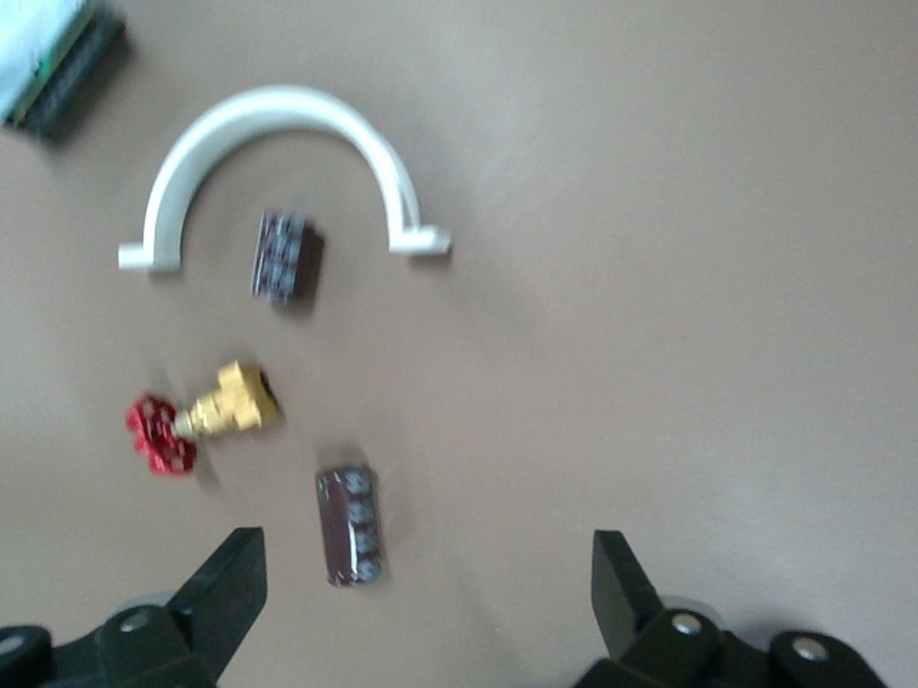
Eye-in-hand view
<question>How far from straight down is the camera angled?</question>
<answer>12 degrees</answer>
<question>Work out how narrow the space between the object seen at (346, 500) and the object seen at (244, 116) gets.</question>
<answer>11.9 cm</answer>
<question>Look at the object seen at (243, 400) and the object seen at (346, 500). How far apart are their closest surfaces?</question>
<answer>4.2 cm</answer>
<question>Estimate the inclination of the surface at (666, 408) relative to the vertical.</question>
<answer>90 degrees</answer>
